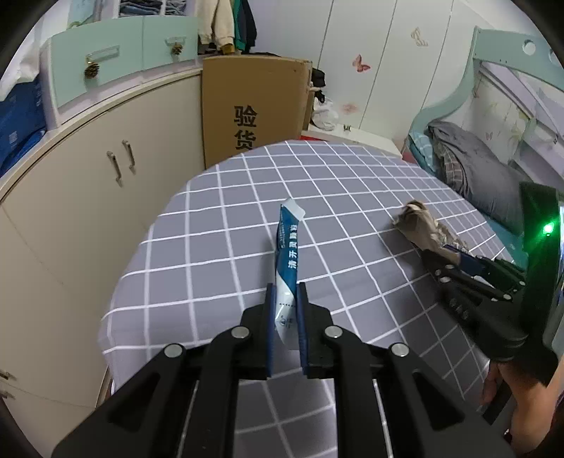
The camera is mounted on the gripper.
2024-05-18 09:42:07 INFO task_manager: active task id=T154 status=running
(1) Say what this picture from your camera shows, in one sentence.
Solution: It shows a black gripper over a grey checked surface with a slim blue-and-white item between its jaws, in a room with pale cabinets and a cardboard box.
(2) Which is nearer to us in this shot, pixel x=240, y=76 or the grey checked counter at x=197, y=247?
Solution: the grey checked counter at x=197, y=247
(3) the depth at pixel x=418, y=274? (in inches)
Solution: 7.5 inches
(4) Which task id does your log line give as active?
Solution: The active task id is T154.
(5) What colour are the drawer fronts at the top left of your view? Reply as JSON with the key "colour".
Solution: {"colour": "mint green"}
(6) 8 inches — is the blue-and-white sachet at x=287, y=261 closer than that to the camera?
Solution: yes
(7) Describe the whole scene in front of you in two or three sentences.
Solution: A black gripper reaches over a grey surface with a white grid pattern, where a slim blue-and-white item lies between the jaws. Another black device is held by a hand on the right, with a tan item near its tip. Behind are pale cabinets with mint-green drawers, a brown cardboard box and a mint-green bed or chair frame.
